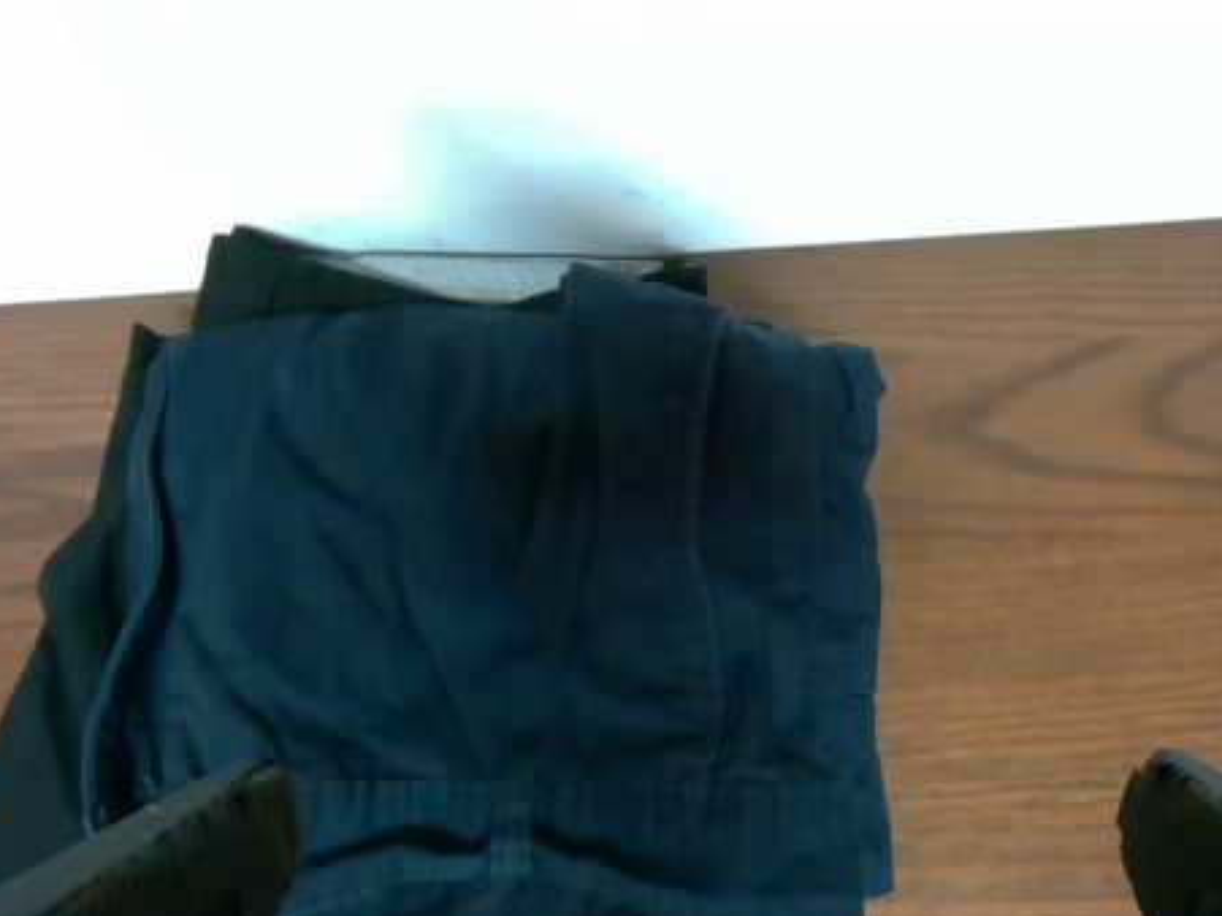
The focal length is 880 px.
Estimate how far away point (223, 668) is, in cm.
26.9
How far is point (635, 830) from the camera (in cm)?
25.8
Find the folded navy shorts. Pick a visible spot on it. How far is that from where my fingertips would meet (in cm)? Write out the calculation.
Where the fingertips would meet: pixel (706, 801), depth ≈ 9.5 cm
Folded navy shorts: pixel (518, 597), depth ≈ 28.4 cm
Forward = object depth − fingertip depth = 28.4 − 9.5 = 18.9 cm
Right of the fingertips ≈ -6.2 cm
Down from the fingertips ≈ 0.1 cm
Distance = √(forward² + right² + down²) = √(18.9² + (-6.2)² + 0.1²) = 19.9 cm
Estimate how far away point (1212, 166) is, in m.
0.408
